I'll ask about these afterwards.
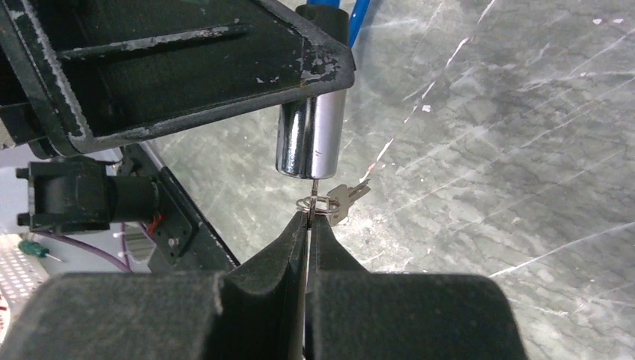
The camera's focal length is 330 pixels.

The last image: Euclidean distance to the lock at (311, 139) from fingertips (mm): 47
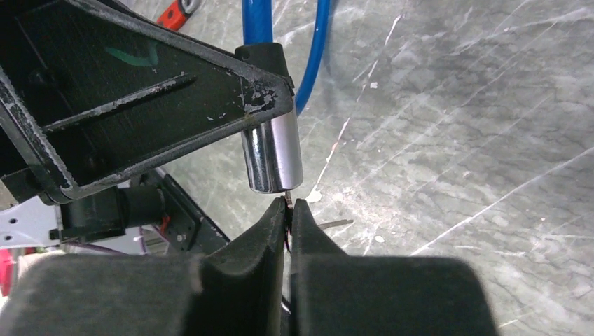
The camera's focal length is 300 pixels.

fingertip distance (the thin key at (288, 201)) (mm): 13
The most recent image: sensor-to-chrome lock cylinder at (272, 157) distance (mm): 123
